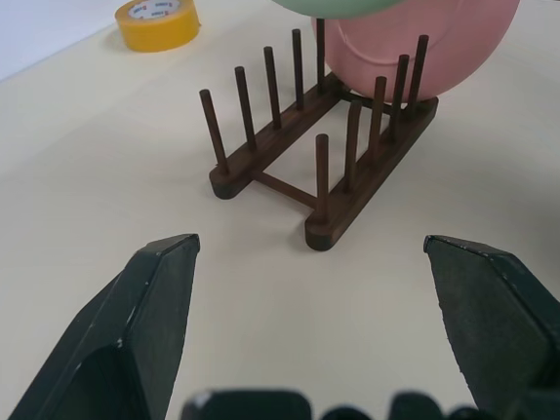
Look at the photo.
For pixel (104, 33) and pixel (152, 175), which is farther from the camera?
Pixel (104, 33)
Pixel (395, 30): less than 140 millimeters from camera?
No
Identify the one closer to the camera: pixel (155, 35) or pixel (497, 291).
Pixel (497, 291)
